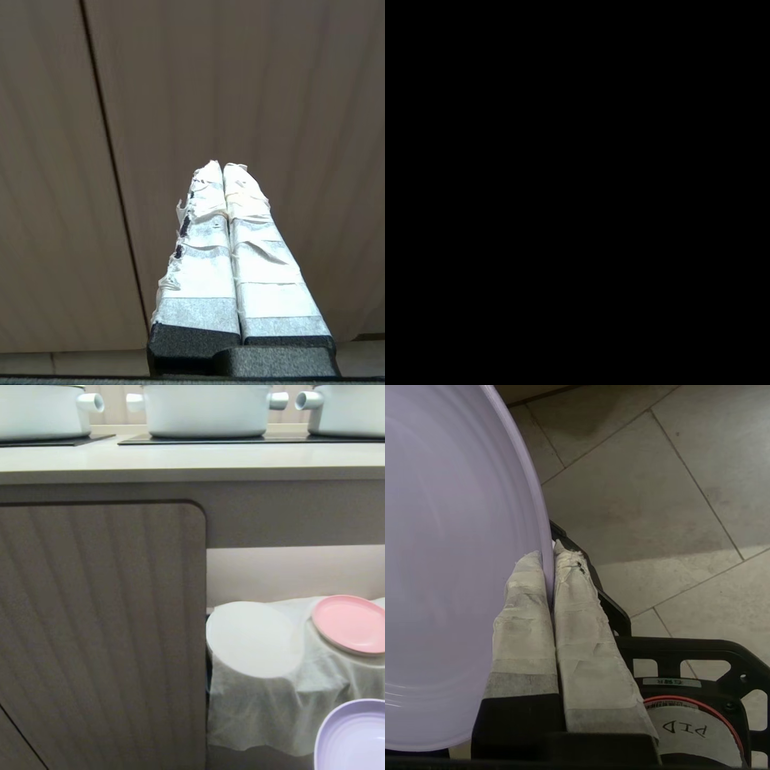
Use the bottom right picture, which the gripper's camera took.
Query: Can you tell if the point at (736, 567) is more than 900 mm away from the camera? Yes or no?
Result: no
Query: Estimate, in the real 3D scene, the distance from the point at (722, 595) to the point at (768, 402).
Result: Just about 335 mm.
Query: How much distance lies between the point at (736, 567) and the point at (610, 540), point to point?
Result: It's about 234 mm.
